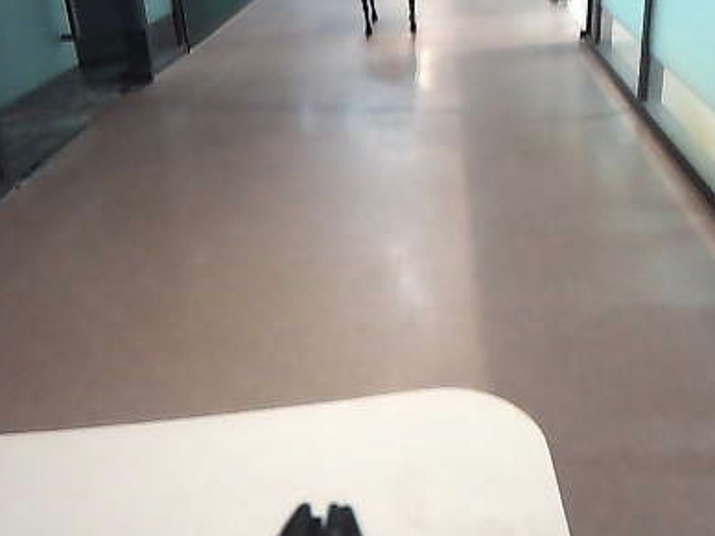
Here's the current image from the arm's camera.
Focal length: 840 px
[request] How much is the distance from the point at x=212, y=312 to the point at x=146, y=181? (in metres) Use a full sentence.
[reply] The distance from the point at x=212, y=312 to the point at x=146, y=181 is 1.07 m.
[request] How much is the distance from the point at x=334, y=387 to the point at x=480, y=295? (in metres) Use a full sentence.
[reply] The distance from the point at x=334, y=387 to the point at x=480, y=295 is 0.52 m.
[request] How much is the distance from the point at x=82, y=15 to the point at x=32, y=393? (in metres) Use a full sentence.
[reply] The distance from the point at x=82, y=15 to the point at x=32, y=393 is 2.42 m.
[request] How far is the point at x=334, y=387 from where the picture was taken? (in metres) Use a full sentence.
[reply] Seen from the camera, the point at x=334, y=387 lies at a depth of 1.84 m.
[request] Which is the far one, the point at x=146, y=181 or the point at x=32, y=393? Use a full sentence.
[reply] In terms of distance to the camera, between the point at x=146, y=181 and the point at x=32, y=393 the larger belongs to the point at x=146, y=181.
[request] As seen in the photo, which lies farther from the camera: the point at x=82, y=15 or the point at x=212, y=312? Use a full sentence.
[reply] Measured from the camera, the farther of the point at x=82, y=15 and the point at x=212, y=312 is the point at x=82, y=15.
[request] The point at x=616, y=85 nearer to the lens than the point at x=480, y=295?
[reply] no
